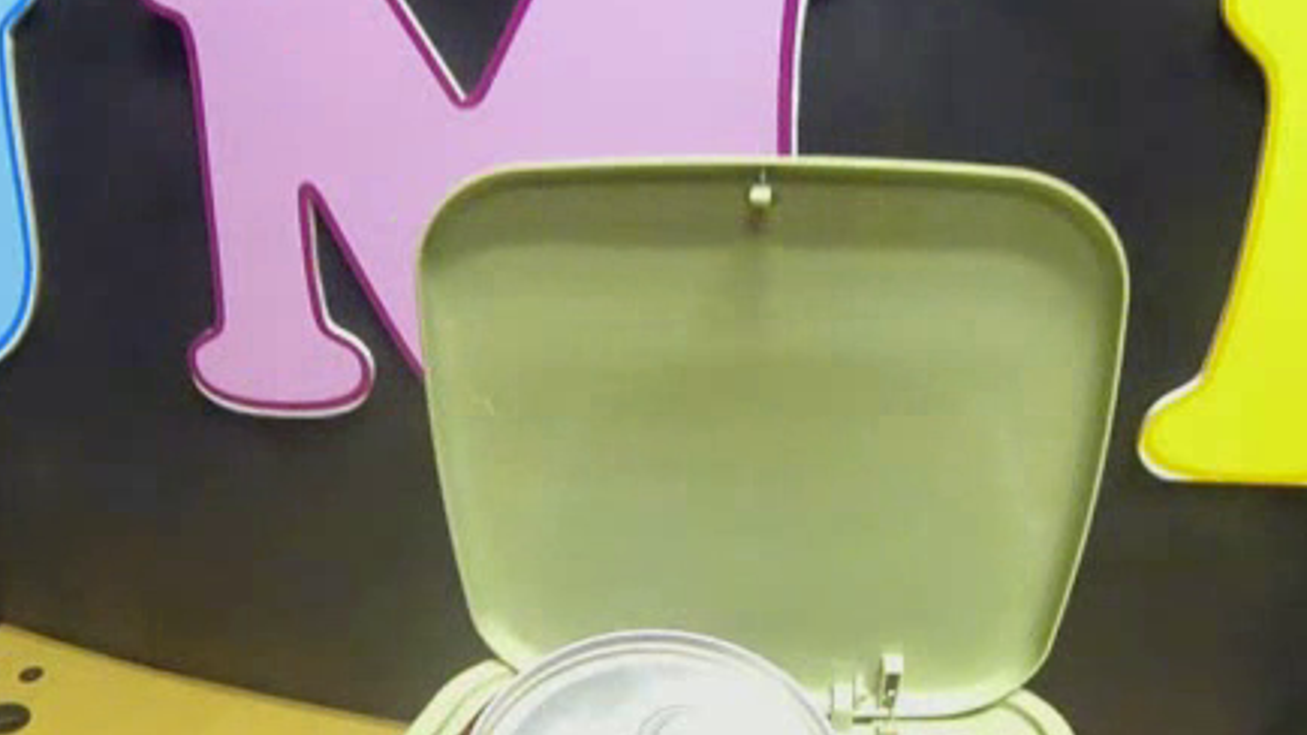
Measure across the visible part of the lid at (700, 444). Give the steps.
Real size ~ 19.3 cm
Edges: (435, 444), (1106, 444)
Size in pixels = 1106 - 435 = 671 px
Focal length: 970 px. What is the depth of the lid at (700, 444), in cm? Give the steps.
Distance from the camera = focal length * real size / size in pixels = 970 * 19.3 / 671 = 27.9 cm
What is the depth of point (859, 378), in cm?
25.0
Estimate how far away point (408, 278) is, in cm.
44.2
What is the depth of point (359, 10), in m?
0.392
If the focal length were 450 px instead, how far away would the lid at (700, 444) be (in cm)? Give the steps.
Distance from the camera = focal length * real size / size in pixels = 450 * 19.3 / 671 = 12.9 cm
